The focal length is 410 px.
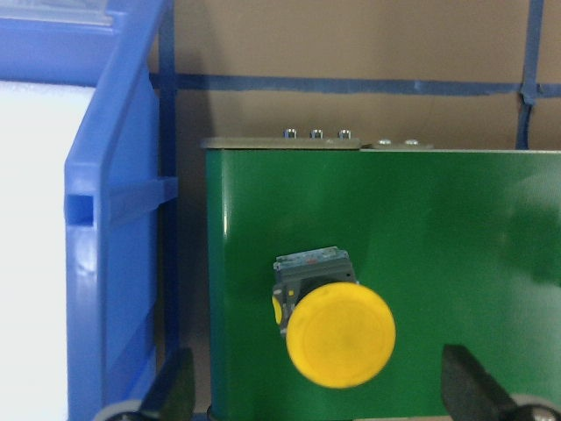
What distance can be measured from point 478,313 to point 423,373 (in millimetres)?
44

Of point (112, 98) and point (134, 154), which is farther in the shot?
point (134, 154)

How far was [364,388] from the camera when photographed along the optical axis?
22.2 cm

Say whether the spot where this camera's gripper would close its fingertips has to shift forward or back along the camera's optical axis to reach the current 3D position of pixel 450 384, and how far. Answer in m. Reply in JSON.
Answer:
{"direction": "back", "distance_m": 0.022}

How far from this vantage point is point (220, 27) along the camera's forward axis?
26.2 cm

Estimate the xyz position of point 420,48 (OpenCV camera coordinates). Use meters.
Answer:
(0.092, -0.110, 0.272)

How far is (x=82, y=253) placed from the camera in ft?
0.448

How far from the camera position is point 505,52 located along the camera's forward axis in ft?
0.907

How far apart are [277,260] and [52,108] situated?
157 mm

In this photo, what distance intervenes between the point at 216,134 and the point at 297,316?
0.151m

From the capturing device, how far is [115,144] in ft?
0.480

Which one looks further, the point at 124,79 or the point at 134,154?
the point at 134,154

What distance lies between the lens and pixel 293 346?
0.161 m

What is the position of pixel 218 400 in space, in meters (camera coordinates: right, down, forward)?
(-0.035, 0.102, 0.220)

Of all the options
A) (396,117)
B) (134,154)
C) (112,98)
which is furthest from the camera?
(396,117)

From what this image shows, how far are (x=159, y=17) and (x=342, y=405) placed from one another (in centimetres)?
22.6

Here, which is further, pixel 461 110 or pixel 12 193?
pixel 461 110

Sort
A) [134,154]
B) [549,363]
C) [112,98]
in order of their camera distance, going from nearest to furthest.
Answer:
[112,98] → [134,154] → [549,363]

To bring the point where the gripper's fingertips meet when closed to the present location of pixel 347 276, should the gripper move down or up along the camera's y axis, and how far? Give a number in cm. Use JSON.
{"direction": "up", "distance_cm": 2.6}

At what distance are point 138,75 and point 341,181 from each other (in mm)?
106

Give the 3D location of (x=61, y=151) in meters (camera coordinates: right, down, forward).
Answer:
(-0.128, -0.035, 0.236)

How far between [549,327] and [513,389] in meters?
0.041

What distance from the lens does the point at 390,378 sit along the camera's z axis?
222mm

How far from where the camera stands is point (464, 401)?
0.417 ft

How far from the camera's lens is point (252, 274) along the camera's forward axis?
8.30 inches

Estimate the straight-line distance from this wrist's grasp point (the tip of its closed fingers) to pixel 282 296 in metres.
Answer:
0.040

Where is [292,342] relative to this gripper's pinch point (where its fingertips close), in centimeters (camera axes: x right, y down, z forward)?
(-0.9, -0.6, 0.1)
